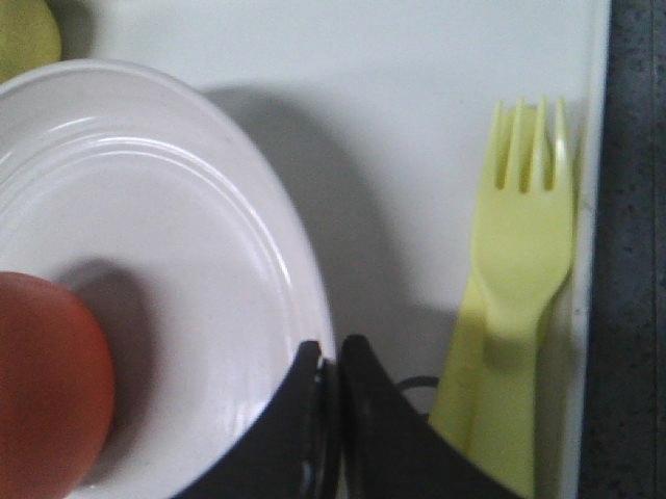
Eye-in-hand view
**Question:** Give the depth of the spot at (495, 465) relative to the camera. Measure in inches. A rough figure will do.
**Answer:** About 5 inches

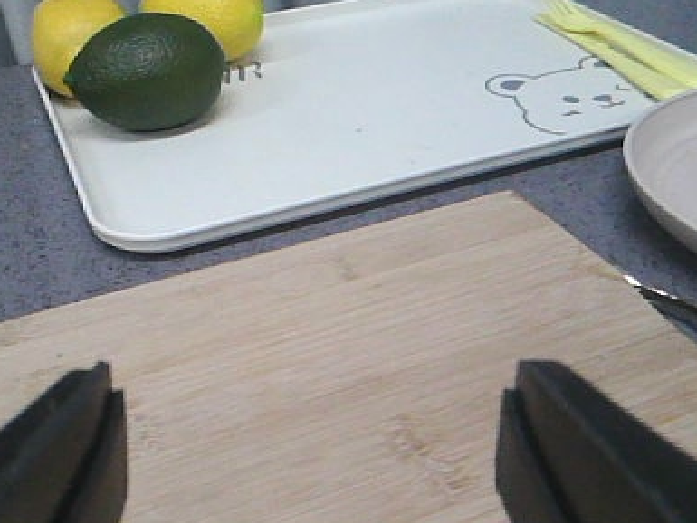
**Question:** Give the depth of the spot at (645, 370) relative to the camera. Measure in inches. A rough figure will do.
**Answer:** About 12 inches

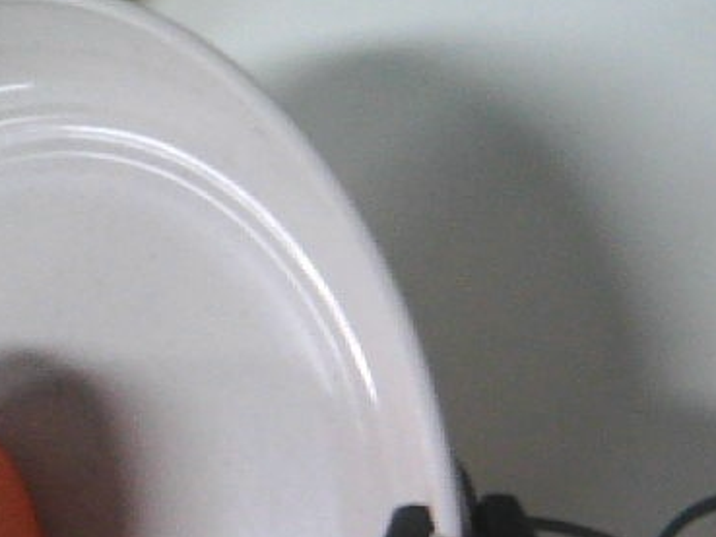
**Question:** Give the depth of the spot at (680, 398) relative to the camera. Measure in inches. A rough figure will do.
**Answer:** About 7 inches

